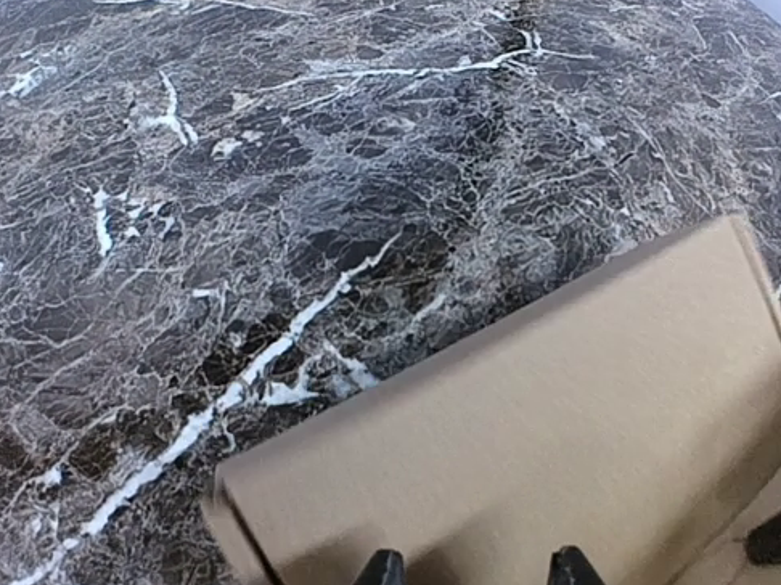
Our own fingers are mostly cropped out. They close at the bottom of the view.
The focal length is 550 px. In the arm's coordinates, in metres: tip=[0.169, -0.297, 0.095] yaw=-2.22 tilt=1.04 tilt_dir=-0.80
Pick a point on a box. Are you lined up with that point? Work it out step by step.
Box: at (619, 421)
Where the gripper would land, going straight down: (451, 582)
Gap right in the image ≈ 0.047 m
Gap up in the image ≈ 0.043 m
Image right, in the arm's axes = (cos(yaw), sin(yaw)) = (cos(-2.22), sin(-2.22)) = (-0.605, -0.797)
Image up, in the arm's axes = (-sin(yaw), cos(yaw)) = (0.797, -0.605)
Move = gap right × image right + gap up × image up = 0.047 × (-0.605, -0.797) + 0.043 × (0.797, -0.605) = (0.006, -0.063) m
Target = tip + move = (0.169, -0.297) + (0.006, -0.063) = (0.175, -0.360) m
Length of the move = √(0.006² + (-0.063)²) = 0.063 m
Lined up (within 0.02 m)? 0.063 ≥ 0.02, so no
